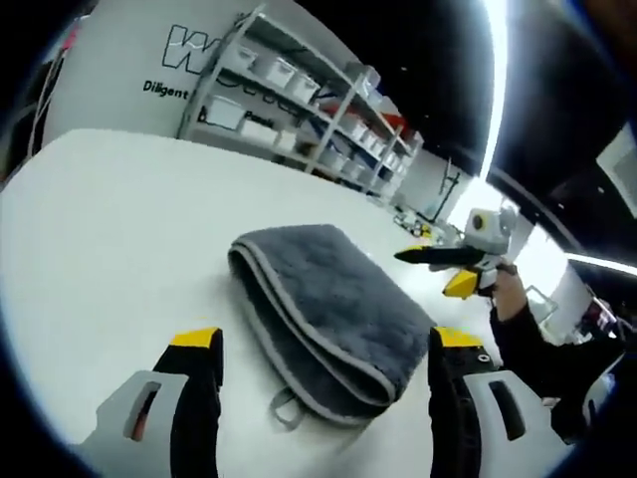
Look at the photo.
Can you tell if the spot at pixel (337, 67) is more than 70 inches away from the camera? Yes.
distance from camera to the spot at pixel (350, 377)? Approximately 4.3 inches.
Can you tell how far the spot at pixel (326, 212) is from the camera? Approximately 22.7 inches.
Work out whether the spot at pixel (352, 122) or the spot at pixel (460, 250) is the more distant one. The spot at pixel (352, 122).
